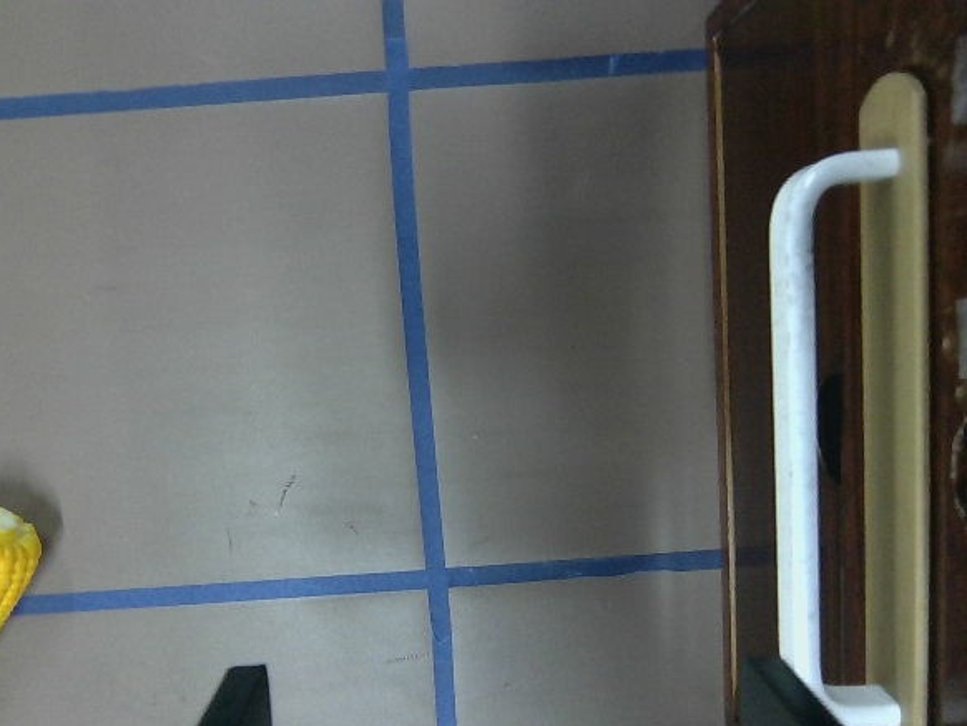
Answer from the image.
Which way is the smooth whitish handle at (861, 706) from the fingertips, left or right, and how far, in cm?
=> From here, 10.9 cm right.
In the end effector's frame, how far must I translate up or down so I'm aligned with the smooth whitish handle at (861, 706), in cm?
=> Move the gripper 3.7 cm down.
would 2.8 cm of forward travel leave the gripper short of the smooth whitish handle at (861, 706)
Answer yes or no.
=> yes
